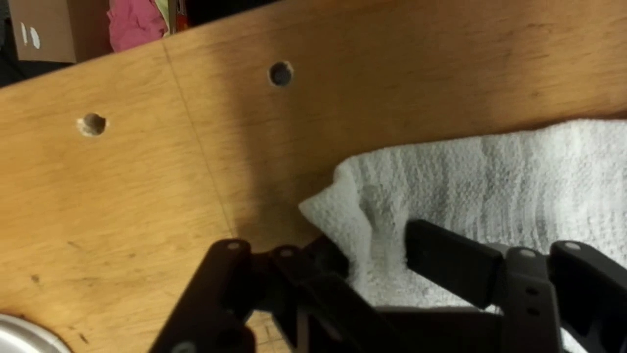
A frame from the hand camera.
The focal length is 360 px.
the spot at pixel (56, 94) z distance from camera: 14.8 cm
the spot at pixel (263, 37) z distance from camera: 13.9 cm
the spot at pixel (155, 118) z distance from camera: 15.0 cm
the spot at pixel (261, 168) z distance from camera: 15.4 cm
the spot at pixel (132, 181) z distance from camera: 15.7 cm
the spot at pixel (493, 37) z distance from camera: 13.7 cm
